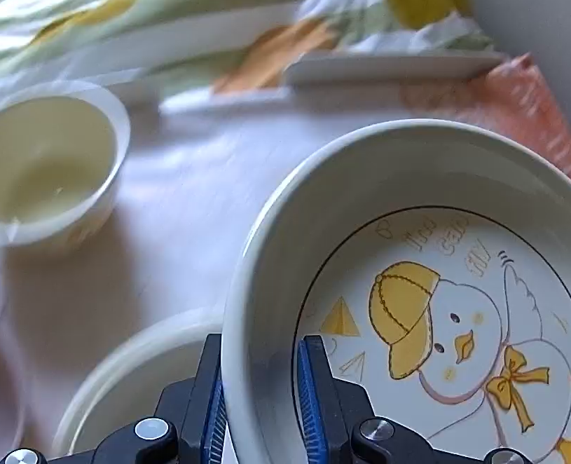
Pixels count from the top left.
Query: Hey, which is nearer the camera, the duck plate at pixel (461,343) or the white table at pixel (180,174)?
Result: The duck plate
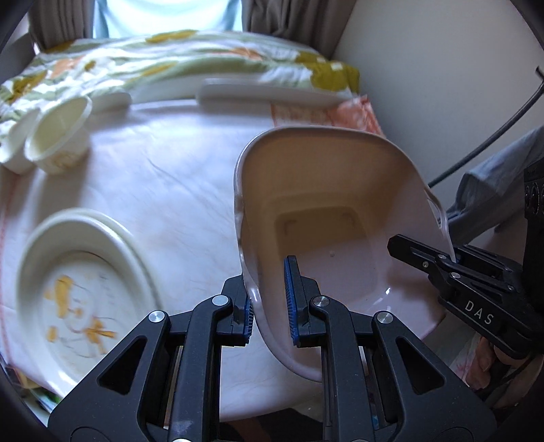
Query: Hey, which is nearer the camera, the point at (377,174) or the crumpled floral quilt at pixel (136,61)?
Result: The point at (377,174)
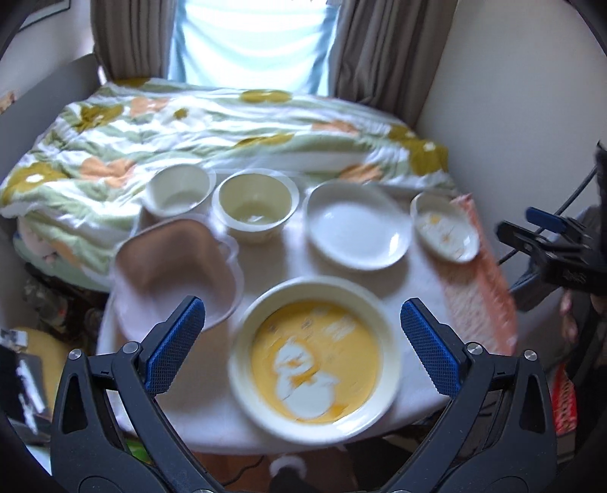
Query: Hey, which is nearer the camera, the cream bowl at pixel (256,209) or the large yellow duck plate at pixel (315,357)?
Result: The large yellow duck plate
